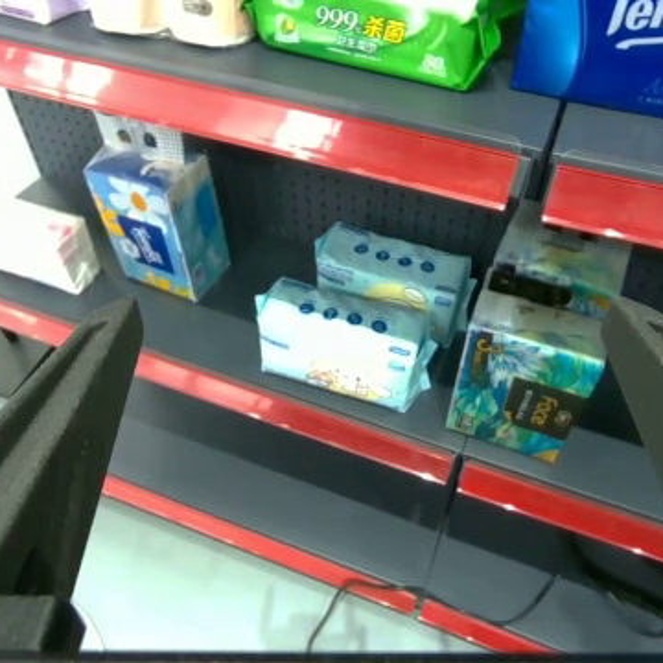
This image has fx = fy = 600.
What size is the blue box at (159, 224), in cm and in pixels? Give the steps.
Real span ≈ 19.2 cm
Edges: (143, 157), (176, 295)
Span in pixels = √((176 - 143)² + (295 - 157)²) = 142 px
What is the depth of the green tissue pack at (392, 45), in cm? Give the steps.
Real span ≈ 18.3 cm
Edges: (269, 45), (498, 45)
Span in pixels = 498 - 269 = 229 px
Distance from the camera = focal length × real span / span in pixels = 600 × 18.3 / 229 = 47.9 cm
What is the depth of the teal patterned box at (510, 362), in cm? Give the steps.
Real span ≈ 12.8 cm
Edges: (464, 347), (591, 390)
Span in pixels = √((591 - 464)² + (390 - 347)²) = 134 px
Distance from the camera = focal length × real span / span in pixels = 600 × 12.8 / 134 = 57.3 cm
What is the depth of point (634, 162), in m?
0.39
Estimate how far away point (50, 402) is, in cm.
9.6
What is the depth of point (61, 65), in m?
0.51
